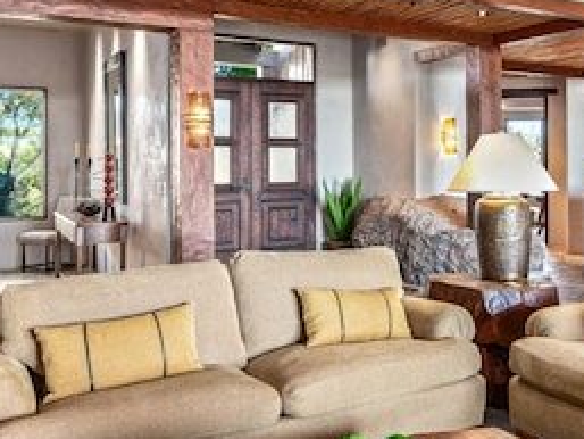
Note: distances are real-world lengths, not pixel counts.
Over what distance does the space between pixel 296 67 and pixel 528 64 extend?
9.37 ft

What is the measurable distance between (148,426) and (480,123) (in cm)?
527

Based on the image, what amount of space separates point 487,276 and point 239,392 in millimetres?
1694

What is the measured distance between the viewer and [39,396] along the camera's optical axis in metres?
2.99

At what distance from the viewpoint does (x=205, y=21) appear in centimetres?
578

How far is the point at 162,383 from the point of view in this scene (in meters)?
2.95

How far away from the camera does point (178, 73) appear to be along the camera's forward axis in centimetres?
575

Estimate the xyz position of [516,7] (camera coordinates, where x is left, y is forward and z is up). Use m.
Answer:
(-1.68, 5.13, 1.59)

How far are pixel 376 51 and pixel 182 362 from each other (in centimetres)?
615

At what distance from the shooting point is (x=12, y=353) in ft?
9.90

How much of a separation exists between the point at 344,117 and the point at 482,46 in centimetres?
236

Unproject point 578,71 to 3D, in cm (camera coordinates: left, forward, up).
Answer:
(-377, 894, 195)

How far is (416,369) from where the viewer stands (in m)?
3.15

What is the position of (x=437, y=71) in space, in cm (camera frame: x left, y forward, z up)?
(-173, 835, 176)

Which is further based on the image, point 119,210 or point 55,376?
point 119,210

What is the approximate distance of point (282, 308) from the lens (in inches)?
136

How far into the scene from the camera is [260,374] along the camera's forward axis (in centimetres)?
318

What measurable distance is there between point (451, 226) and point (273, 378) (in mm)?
4731

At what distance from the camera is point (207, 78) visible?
19.0 feet
